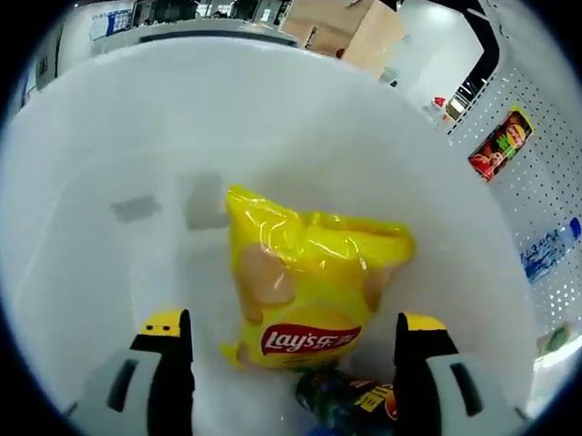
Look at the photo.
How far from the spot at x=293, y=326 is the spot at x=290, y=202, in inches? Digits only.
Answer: 5.1
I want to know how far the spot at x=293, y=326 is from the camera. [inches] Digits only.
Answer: 4.2
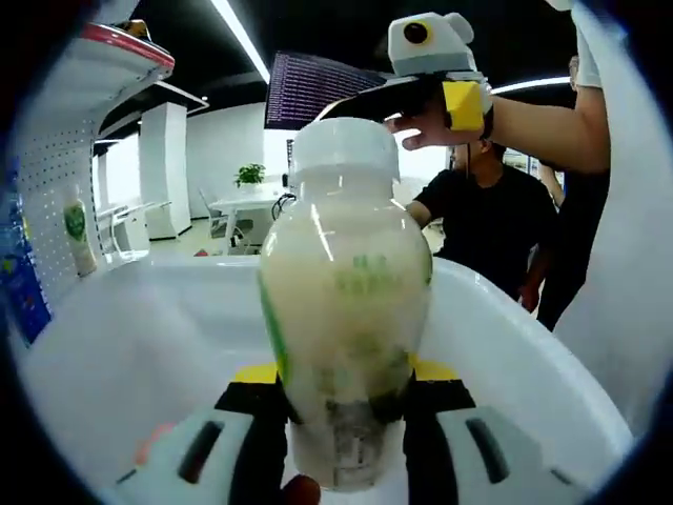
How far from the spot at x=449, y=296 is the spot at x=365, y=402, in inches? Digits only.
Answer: 3.8
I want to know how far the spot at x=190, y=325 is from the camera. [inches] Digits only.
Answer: 5.5
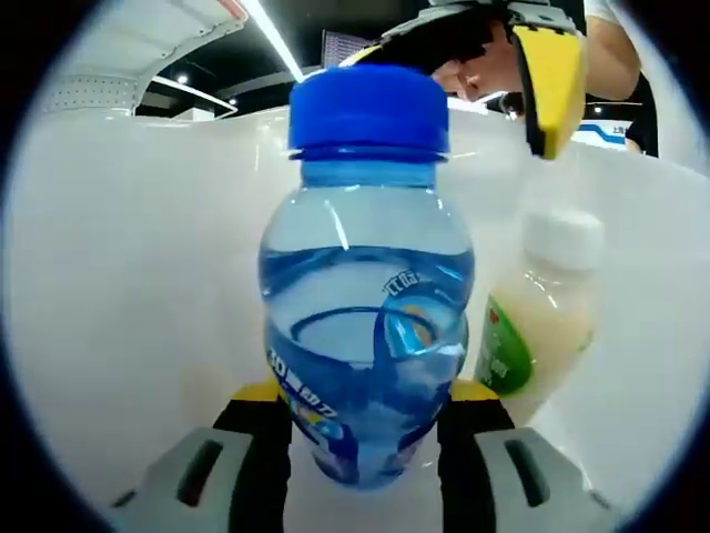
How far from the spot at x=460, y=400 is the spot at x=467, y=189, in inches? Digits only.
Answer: 4.4
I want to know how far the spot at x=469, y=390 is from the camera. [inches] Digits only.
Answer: 3.3
